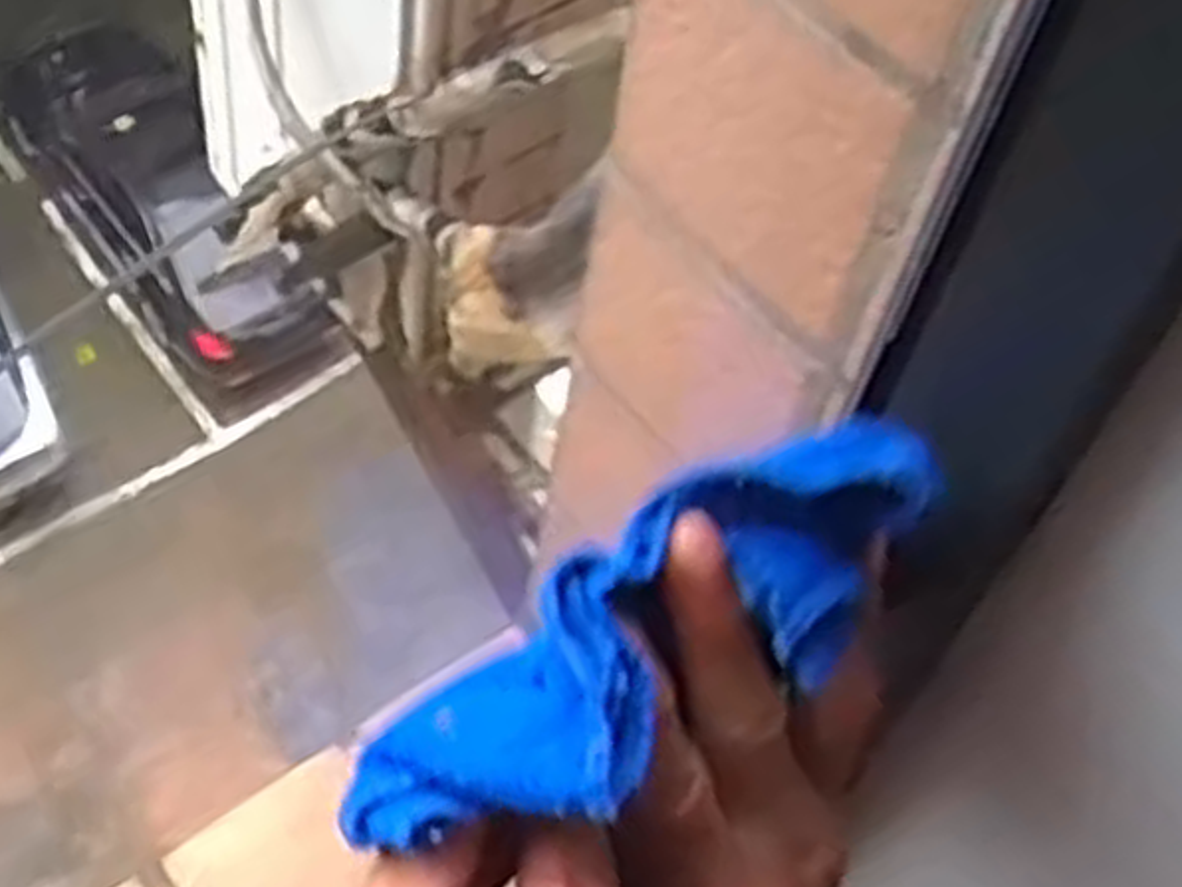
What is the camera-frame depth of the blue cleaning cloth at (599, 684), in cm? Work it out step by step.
Edge pixels: (344, 838), (936, 464)
True span across the line of sight ≈ 14.2 cm
Span in the image = √((936 − 344)² + (838 − 464)²) = 700 px
Focal length ≈ 1480 px
Depth = focal length × true span / span in the image = 1480 × 14.2 / 700 = 30.0 cm
